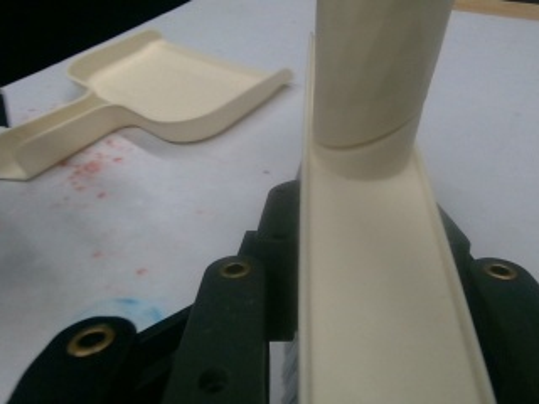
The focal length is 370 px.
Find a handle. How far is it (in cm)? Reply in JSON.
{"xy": [37, 143], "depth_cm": 22.3}
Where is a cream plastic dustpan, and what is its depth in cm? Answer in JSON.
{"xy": [164, 88], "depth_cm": 29.0}
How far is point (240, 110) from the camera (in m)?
0.245
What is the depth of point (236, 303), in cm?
6.4
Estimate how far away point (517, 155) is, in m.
0.204
